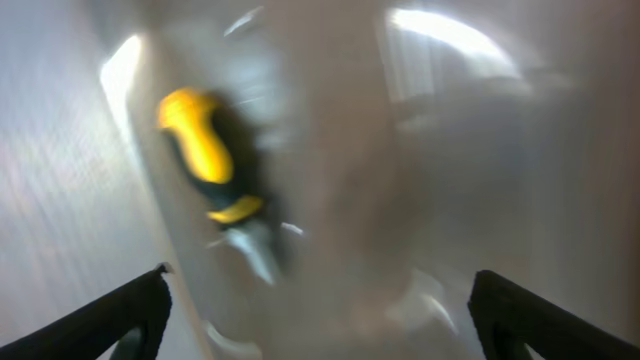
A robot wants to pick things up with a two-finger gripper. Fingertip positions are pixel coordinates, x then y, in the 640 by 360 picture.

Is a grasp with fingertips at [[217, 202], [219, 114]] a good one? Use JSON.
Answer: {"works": false, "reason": "too_narrow"}

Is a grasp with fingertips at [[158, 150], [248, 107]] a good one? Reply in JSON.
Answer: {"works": true}

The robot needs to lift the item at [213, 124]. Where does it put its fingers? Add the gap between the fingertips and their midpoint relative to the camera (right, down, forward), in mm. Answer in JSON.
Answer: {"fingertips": [[179, 176], [258, 141]], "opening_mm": 49, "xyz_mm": [-54, -10, 176]}

